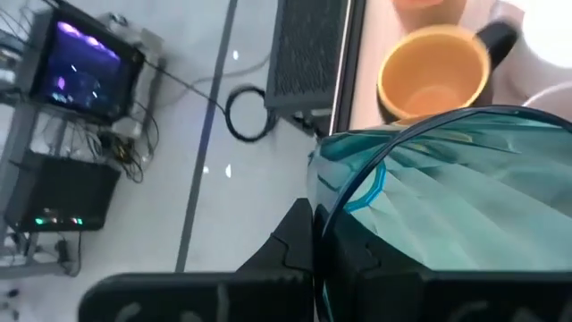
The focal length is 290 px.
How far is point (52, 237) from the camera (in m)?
2.173
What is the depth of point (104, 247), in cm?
201.3
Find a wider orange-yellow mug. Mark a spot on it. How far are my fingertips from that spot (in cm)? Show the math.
Where the fingertips would meet: at (315, 214), depth ≈ 11.0 cm
Wider orange-yellow mug: at (433, 73), depth ≈ 26.7 cm
Forward = object depth - fingertip depth = 26.7 - 11.0 = 15.7 cm
Right of the fingertips ≈ 12.4 cm
Down from the fingertips ≈ -10.2 cm
Straight-line distance = √(forward² + right² + down²) = √(15.7² + 12.4² + (-10.2)²) = 22.5 cm
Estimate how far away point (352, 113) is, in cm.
42.1
